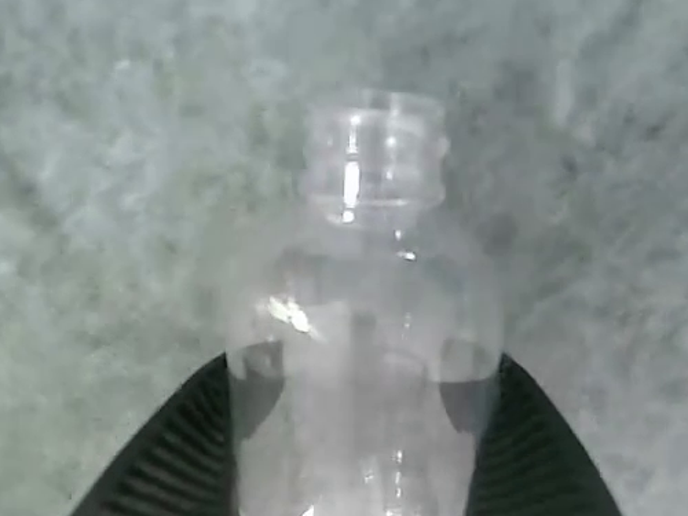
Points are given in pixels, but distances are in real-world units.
How far is the point at x=549, y=248 to the point at x=81, y=169? Tell me briefly. Answer: About 9.0 centimeters.
Find the depth of the point at x=208, y=92. Answer in a sentence. Answer: I'd estimate 11.0 centimeters.
Could you check if the point at x=549, y=248 is closer to the camera than 7 centimeters? True or false? Answer: false
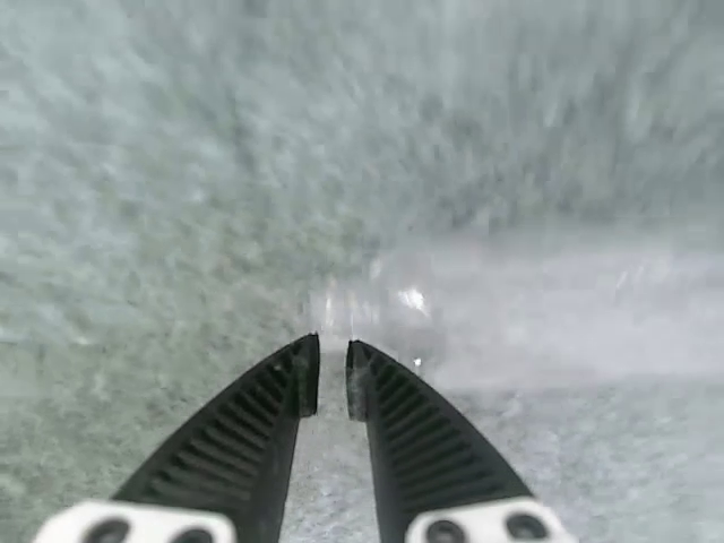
How far is the point at x=574, y=335 to the point at x=27, y=352? Tell me briefly. Answer: About 17.0 centimeters.
Find the depth of the point at x=267, y=19. Answer in a sentence. Answer: I'd estimate 12.8 centimeters.
Could you check if the point at x=198, y=370 is closer to the camera than 30 centimeters? True or false? Answer: true
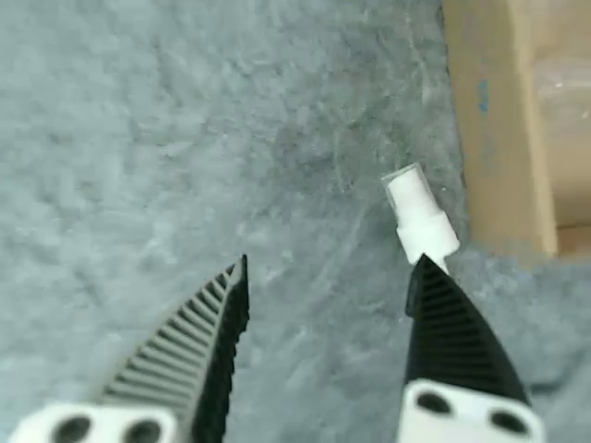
How far is the point at x=186, y=174 to the point at x=509, y=214? Tell me briefly. Answer: About 13.5 centimeters.
Find the depth of the cardboard box at x=489, y=121. Answer in a sentence. Answer: I'd estimate 16.4 centimeters.
Could you check if the point at x=184, y=180 is closer to the camera than 40 centimeters? True or false? Answer: true
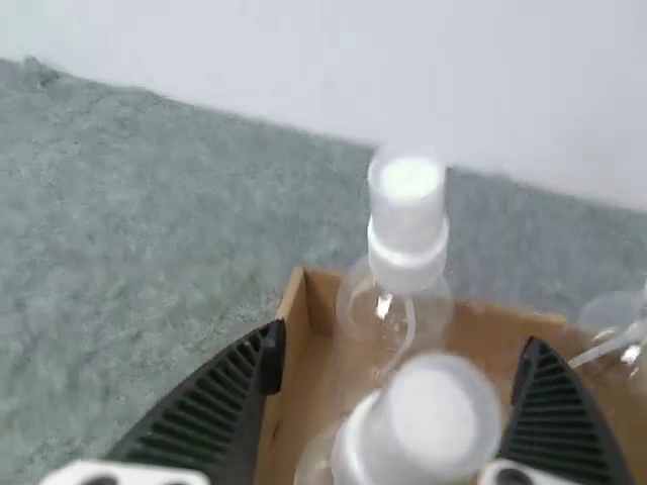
How far is the point at x=317, y=389 to the point at x=552, y=120? Tell me briefly. Answer: About 23.1 centimeters.
Find the depth of the point at x=552, y=120. Answer in a sentence. Answer: I'd estimate 30.5 centimeters.
Could you check if the point at x=595, y=16 is closer to the camera than 37 centimeters? True or false? Answer: true
